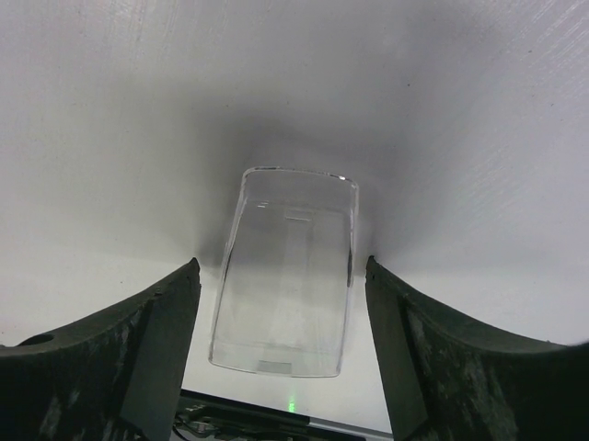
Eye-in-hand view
distance between the spot at (430, 16) and the spot at (466, 360) (metres):
0.071
the spot at (407, 126) depth (metres):
0.100
the spot at (430, 16) z distance from camera (metres):
0.078
the spot at (155, 239) camera distance (metres):
0.147
the spot at (30, 106) range from camera (metres):
0.102
depth reading for the spot at (466, 360) (metres):
0.060
